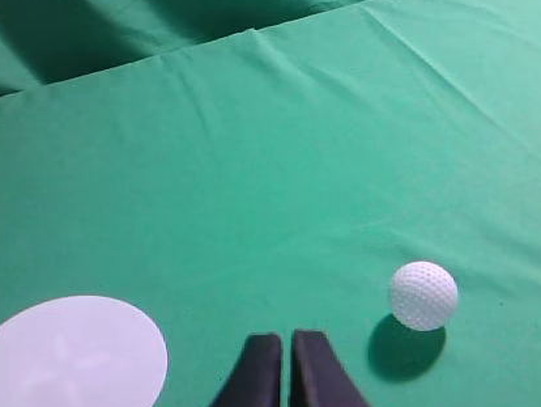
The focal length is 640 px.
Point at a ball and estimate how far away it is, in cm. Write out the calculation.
Position in the image: (425, 296)
Endpoints: (424, 261), (424, 330)
Span in pixels = 330 - 261 = 69 px
Physical span ≈ 4.0 cm
Depth = focal length * physical span / span in pixels = 640 * 4.0 / 69 = 37.1 cm
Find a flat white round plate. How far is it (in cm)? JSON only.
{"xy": [63, 377], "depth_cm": 38.7}
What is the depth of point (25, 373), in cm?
39.0
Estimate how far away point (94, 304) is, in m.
0.428
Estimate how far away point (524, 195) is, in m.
0.466
